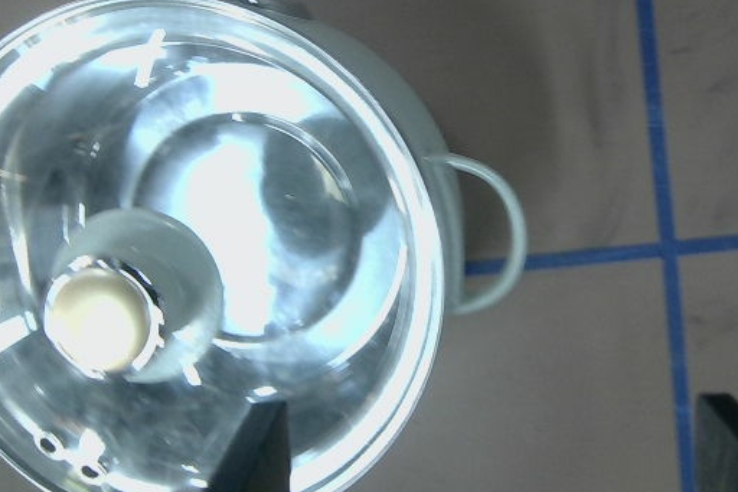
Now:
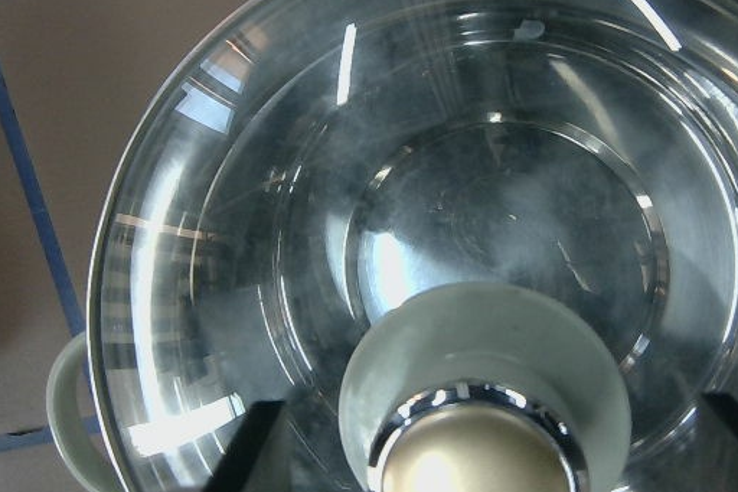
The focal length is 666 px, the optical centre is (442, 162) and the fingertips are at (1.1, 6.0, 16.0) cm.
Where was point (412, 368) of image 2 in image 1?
[107, 247]
